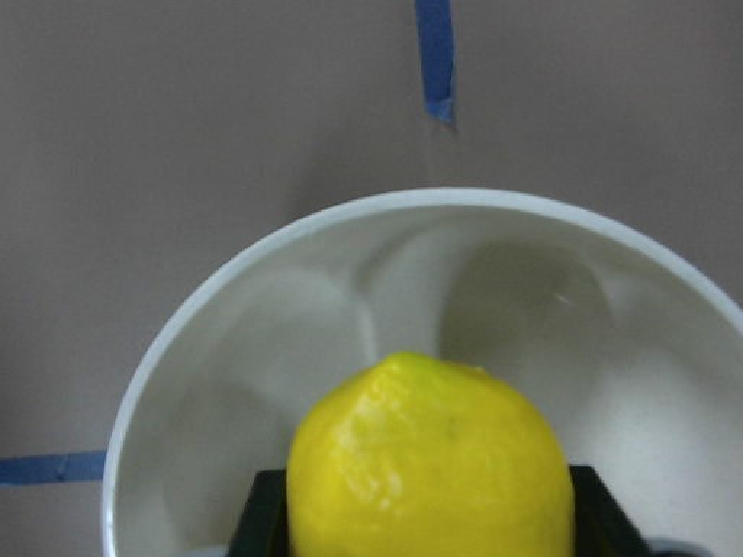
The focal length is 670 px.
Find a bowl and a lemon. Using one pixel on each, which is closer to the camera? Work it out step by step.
Bowl: at (658, 385), depth ≈ 18.9 cm
Lemon: at (430, 491), depth ≈ 13.4 cm
Compare the depths: 13.4 < 18.9
Closer to the camera: lemon
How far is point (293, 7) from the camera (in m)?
0.197
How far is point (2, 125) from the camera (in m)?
0.211
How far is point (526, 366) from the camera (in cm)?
20.5
